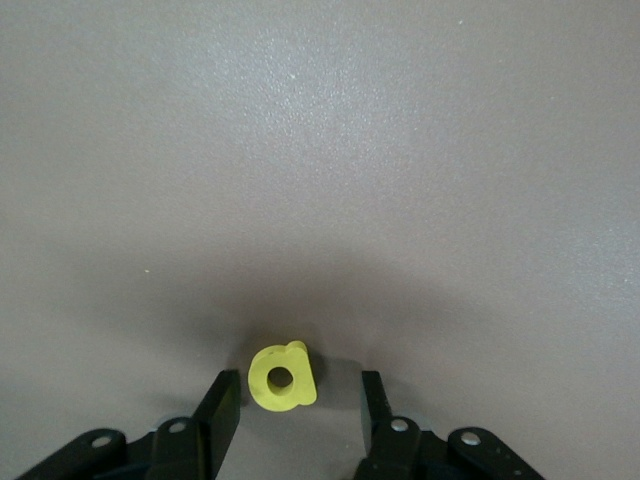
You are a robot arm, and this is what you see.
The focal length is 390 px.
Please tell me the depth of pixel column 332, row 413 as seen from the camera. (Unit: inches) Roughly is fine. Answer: ~6in.
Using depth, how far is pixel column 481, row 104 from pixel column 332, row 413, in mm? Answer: ~134mm.
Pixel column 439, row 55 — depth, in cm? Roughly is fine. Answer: ~14cm.
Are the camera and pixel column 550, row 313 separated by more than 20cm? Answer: Nope.
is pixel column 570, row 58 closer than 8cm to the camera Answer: Nope.
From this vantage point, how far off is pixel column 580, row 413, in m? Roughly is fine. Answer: ~0.16m.
